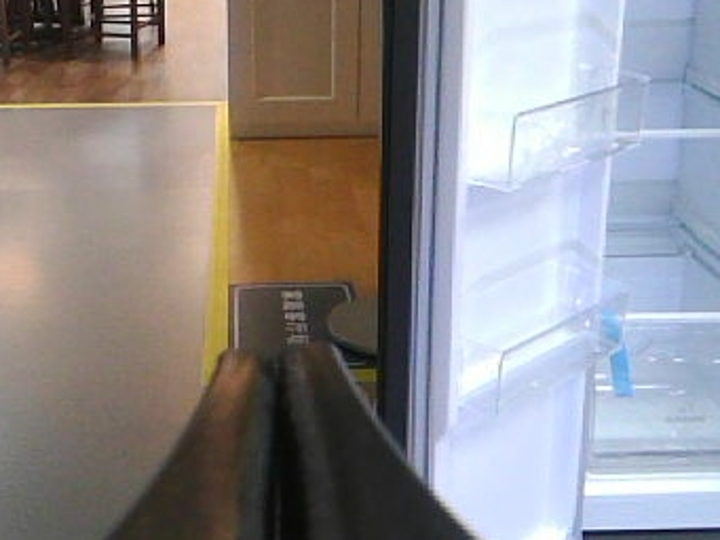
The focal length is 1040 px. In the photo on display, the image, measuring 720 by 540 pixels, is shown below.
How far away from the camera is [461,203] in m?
1.13

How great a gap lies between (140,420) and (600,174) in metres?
1.05

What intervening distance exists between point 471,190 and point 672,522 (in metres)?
0.79

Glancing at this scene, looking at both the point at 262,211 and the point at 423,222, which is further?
the point at 262,211

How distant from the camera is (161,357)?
2.21 metres

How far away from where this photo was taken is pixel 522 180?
112.0 centimetres

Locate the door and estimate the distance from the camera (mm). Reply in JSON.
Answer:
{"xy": [531, 157], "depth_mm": 1130}

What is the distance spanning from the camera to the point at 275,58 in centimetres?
392.2

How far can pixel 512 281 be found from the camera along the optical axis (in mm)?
1284

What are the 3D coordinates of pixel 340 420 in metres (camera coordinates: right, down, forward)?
(-0.002, 0.014, 0.099)

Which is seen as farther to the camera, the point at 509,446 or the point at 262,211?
the point at 262,211

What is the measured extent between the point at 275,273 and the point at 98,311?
46.8 cm

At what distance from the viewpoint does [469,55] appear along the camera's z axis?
1070 mm

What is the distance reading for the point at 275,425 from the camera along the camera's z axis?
0.10 metres

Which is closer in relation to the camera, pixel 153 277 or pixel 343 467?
pixel 343 467

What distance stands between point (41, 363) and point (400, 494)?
2209 mm

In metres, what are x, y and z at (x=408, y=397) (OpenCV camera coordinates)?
(0.054, 0.143, 1.215)

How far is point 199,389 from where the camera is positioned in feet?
6.86
